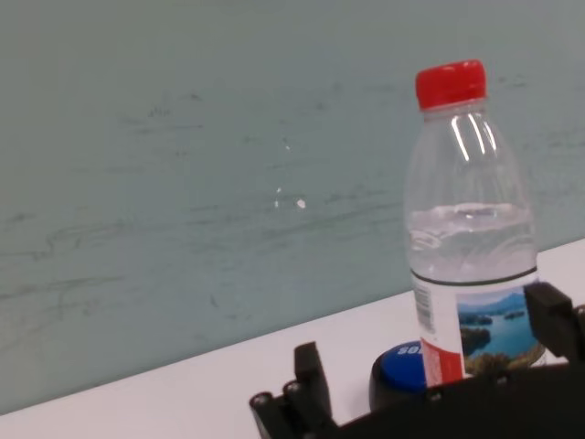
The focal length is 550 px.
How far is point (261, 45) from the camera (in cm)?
50.3
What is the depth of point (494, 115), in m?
0.621
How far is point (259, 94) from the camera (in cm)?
51.1
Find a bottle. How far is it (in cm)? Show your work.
Location: (468, 214)
Opposite edges: (406, 229), (530, 211)
Size in the image = √((530 − 406)² + (229 − 211)²) = 125 px
Real size ≈ 5.9 cm
Depth = focal length × real size / size in the image = 550 × 5.9 / 125 = 26.0 cm
